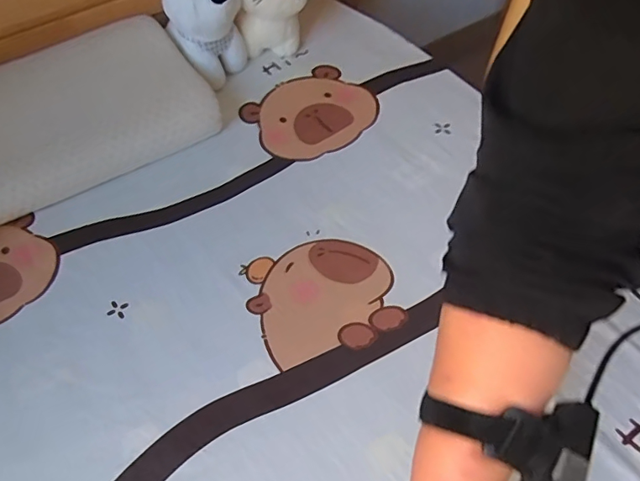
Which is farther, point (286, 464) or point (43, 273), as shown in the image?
point (43, 273)

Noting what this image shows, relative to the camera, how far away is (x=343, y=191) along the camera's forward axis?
757mm

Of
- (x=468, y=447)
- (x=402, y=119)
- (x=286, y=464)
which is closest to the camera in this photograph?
(x=468, y=447)

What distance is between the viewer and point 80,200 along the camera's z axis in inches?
27.80

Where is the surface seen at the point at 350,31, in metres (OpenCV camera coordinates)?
(0.049, -0.398, 1.001)

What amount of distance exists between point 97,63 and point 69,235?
0.964 ft

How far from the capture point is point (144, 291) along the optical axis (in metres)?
0.619

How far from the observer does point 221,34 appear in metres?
0.842

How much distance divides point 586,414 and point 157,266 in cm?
52.4

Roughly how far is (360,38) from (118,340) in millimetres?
739

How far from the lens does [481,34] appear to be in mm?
1838

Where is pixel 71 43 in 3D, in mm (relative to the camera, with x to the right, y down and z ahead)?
(-416, -325, 775)

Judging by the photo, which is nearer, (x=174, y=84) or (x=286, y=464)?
(x=286, y=464)

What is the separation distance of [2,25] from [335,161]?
57.2 centimetres

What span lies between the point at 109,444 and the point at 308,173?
1.643 feet

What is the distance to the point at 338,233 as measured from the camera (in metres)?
0.710

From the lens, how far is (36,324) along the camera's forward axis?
55.7 centimetres

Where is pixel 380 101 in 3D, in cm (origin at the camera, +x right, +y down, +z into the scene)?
(9.5, -23.3, 88.0)

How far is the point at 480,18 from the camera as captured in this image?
1.808 metres

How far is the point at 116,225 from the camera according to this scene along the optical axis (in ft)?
2.235

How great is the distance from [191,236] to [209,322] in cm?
15.0

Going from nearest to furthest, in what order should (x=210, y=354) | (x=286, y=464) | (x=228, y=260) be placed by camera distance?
(x=286, y=464), (x=210, y=354), (x=228, y=260)

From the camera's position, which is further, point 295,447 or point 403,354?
point 403,354
